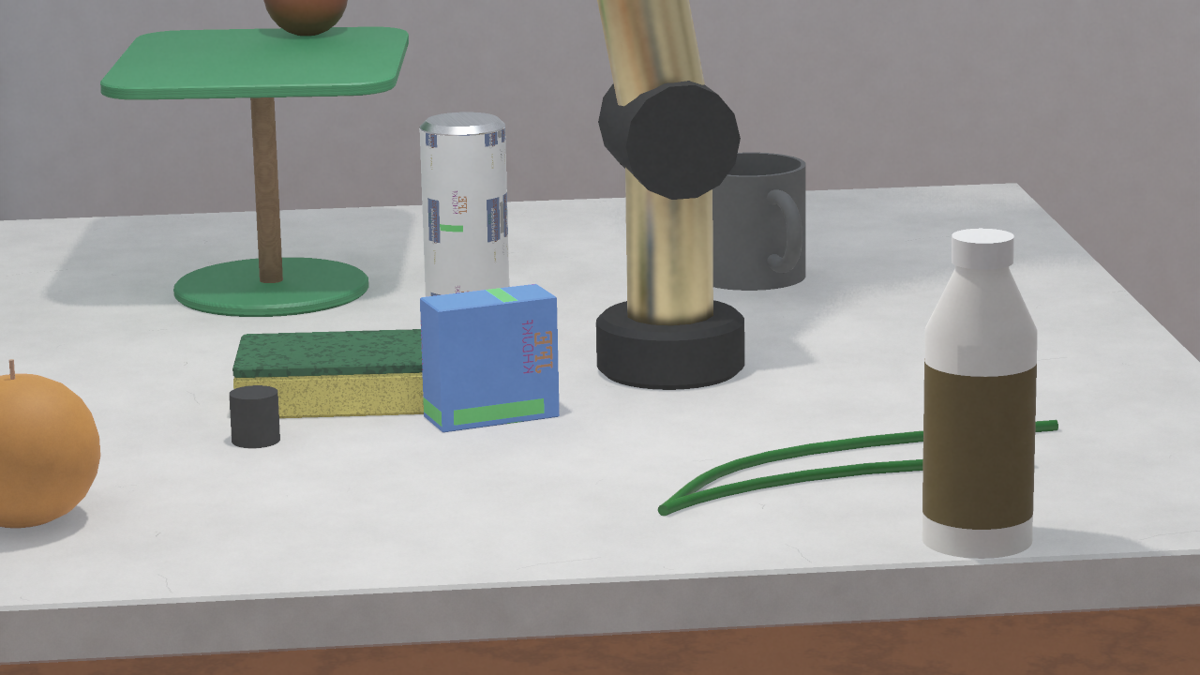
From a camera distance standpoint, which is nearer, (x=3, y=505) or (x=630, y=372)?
(x=3, y=505)

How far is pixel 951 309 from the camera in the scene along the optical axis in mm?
1418

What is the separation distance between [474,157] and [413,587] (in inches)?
17.78

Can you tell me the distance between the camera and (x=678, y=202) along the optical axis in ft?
5.594

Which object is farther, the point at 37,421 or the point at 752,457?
the point at 752,457

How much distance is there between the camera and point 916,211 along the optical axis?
2.140 meters

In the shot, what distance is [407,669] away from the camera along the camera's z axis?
3.631m

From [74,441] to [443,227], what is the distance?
39.4 centimetres

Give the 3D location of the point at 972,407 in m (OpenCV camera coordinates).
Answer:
(0.180, 0.034, 1.417)

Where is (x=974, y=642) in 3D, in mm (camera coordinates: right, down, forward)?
(470, 383, 3685)

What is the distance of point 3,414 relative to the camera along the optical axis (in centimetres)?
146.9

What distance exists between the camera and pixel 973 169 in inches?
169.77

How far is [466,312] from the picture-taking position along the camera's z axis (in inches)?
64.33

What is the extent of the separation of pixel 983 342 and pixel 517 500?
272 mm

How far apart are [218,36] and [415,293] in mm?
224

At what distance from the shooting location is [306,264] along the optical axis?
198.7 centimetres

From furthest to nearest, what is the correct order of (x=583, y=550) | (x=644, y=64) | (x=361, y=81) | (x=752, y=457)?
(x=361, y=81)
(x=644, y=64)
(x=752, y=457)
(x=583, y=550)
